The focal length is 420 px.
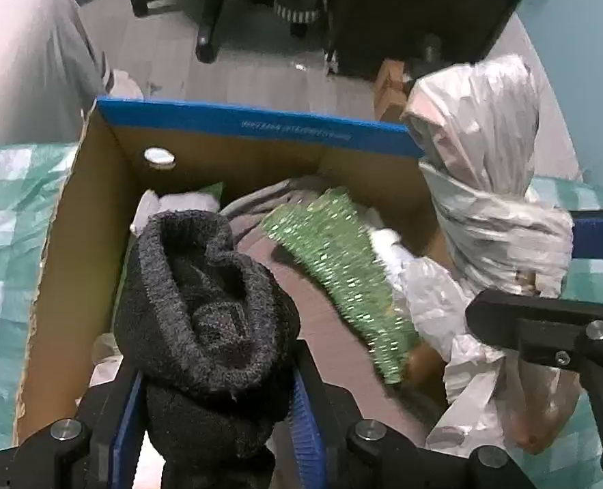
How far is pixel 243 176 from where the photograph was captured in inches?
10.41

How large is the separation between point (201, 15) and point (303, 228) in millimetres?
1357

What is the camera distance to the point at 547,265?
11.6 cm

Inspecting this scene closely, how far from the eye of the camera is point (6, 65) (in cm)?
62.5

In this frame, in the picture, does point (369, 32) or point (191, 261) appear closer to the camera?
point (191, 261)

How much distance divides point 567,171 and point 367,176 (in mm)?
799

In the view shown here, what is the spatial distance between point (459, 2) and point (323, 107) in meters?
0.516

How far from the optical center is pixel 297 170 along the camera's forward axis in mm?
258

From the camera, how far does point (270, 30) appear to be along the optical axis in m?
1.280

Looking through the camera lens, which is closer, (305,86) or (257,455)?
(257,455)

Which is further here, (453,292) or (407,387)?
(407,387)

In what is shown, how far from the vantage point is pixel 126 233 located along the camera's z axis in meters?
0.258

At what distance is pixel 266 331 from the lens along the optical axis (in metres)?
0.086

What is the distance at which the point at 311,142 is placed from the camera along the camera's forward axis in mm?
231

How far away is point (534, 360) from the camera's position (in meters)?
0.103

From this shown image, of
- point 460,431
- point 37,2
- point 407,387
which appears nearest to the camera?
point 460,431

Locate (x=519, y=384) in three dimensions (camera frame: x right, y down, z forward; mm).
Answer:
(79, 48, 128)

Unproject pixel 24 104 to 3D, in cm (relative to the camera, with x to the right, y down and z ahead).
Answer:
(-55.0, -29.3, 68.3)

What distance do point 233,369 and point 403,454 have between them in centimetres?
3.9

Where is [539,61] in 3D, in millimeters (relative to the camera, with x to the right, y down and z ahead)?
(621, -440, 857)

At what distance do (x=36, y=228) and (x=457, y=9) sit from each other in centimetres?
109.9

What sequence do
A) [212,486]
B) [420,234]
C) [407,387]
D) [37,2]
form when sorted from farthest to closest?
[37,2], [420,234], [407,387], [212,486]

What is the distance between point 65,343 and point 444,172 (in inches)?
7.34
